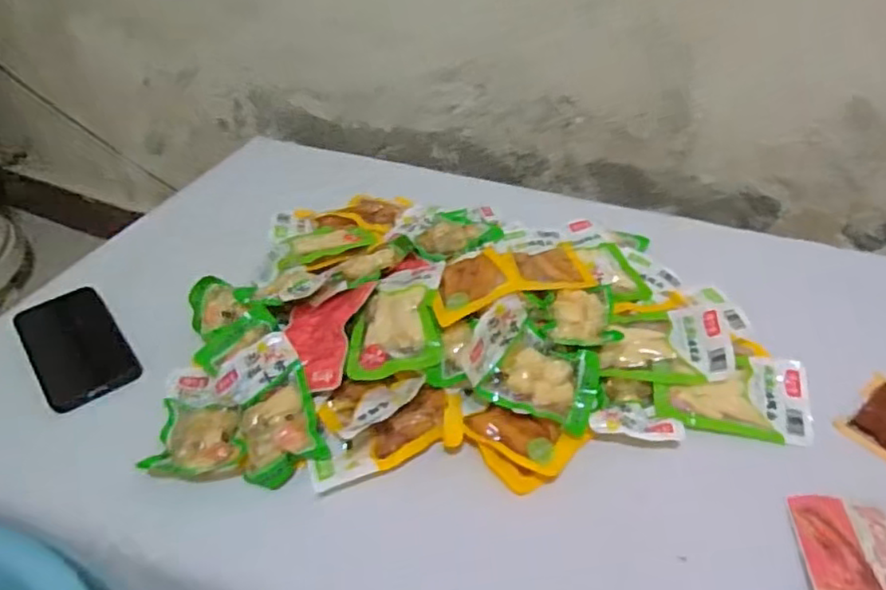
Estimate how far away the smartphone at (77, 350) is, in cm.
60.5
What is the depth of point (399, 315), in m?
0.568
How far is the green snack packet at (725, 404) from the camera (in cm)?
56.6
